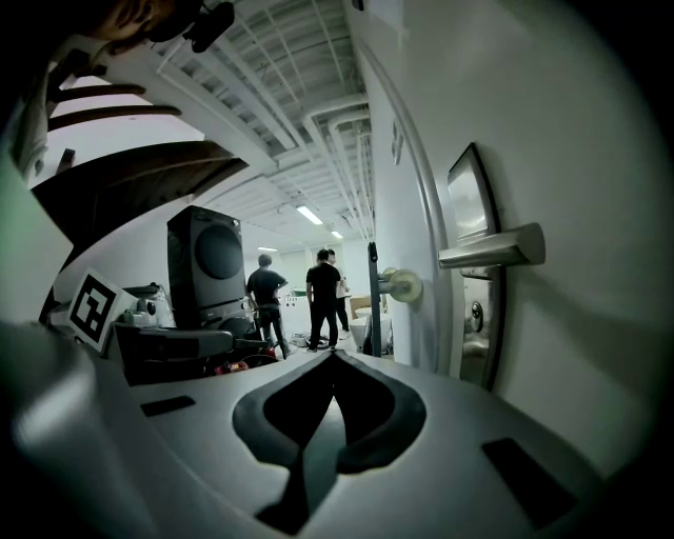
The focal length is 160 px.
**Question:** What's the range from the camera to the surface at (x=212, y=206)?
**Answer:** 2.2 metres

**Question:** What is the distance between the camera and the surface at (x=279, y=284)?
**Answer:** 2.4 metres

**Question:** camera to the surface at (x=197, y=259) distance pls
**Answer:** 1.0 metres

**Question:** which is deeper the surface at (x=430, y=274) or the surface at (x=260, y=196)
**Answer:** the surface at (x=260, y=196)

